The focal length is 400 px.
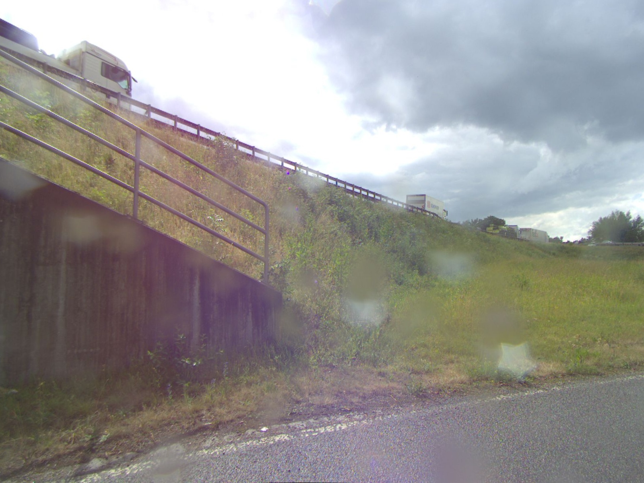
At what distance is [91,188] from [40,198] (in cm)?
188

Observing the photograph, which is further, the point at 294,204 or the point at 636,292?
the point at 294,204

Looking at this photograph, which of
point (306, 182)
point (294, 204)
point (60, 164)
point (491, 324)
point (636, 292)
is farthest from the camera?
point (306, 182)

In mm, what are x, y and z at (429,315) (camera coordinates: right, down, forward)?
(2389, 1587, 8967)

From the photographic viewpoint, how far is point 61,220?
15.0 feet

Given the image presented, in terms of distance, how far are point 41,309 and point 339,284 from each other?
5.31 meters

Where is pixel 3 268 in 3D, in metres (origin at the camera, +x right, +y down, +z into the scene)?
(-3.53, 0.29, 4.26)

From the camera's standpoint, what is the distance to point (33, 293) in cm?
439

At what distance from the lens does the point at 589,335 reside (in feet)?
23.5

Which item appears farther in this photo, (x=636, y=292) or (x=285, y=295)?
(x=636, y=292)

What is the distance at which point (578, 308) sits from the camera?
943cm

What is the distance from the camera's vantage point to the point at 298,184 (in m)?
18.7

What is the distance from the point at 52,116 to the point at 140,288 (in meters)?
2.28

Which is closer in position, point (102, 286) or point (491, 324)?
point (102, 286)

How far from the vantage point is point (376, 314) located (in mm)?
8244

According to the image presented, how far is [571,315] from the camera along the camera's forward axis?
29.7 ft

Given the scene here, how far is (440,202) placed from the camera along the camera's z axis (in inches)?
2187

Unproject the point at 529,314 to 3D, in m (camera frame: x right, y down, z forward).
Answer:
(4.54, 1.54, 8.87)

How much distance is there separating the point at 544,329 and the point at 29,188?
8472 mm

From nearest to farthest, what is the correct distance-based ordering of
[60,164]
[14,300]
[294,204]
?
[14,300]
[60,164]
[294,204]

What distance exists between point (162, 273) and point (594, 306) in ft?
34.7

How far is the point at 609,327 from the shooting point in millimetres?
7758

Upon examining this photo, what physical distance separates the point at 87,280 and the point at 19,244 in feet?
2.58
